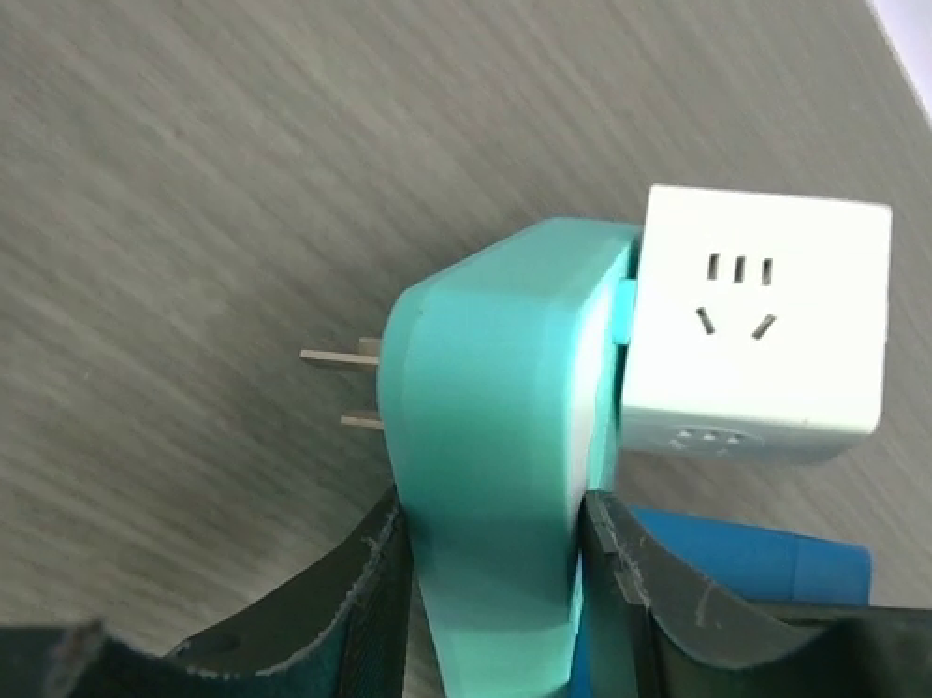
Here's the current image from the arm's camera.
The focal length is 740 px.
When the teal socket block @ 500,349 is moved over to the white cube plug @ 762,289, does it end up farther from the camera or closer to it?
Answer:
Farther.
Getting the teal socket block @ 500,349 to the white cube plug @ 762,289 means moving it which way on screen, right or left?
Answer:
Right.
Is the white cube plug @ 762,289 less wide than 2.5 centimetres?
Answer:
No.
